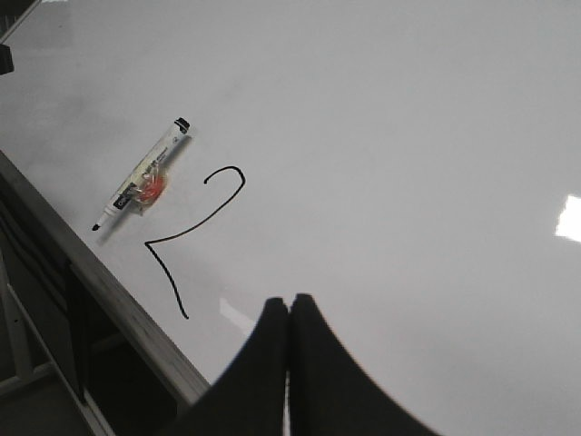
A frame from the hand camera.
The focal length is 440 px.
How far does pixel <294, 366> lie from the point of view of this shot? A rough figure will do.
around 9 centimetres
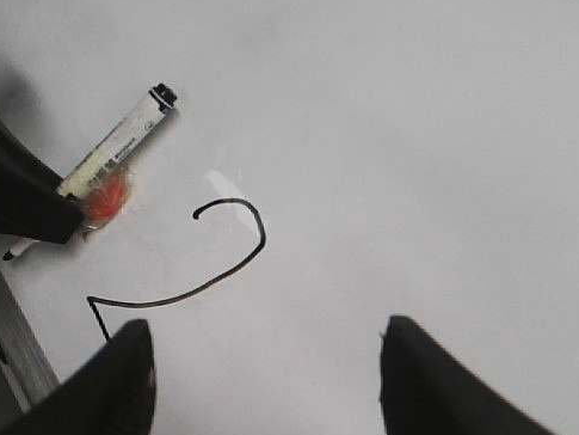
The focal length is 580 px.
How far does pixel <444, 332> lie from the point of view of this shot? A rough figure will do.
around 26 centimetres
